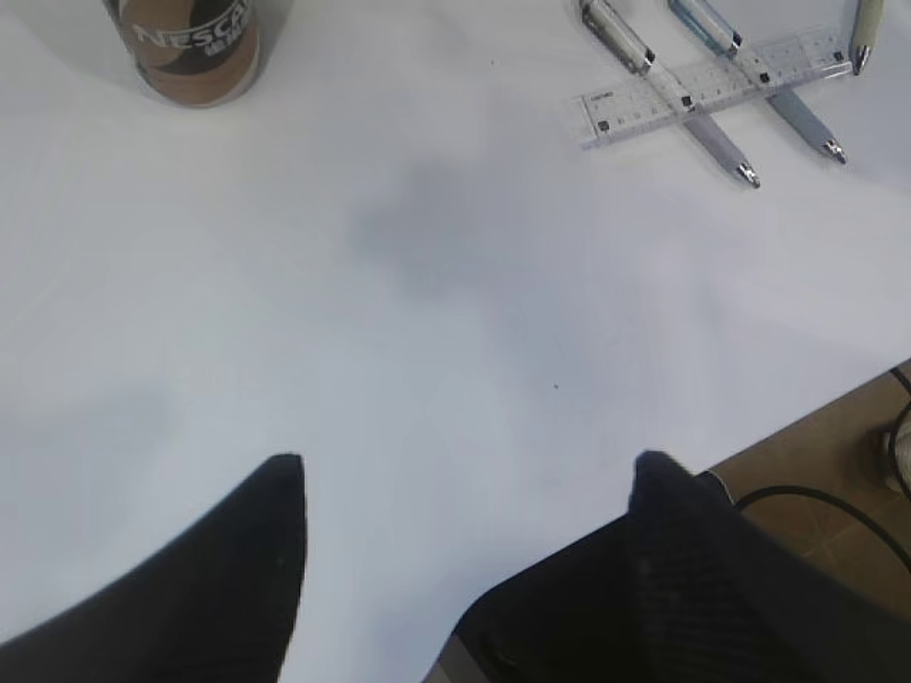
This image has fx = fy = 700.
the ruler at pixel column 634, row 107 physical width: 1 inch
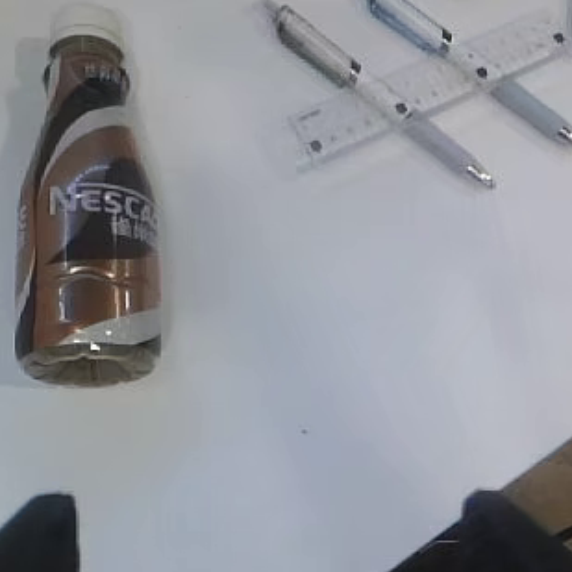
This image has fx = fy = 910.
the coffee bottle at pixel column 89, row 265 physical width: 2 inches
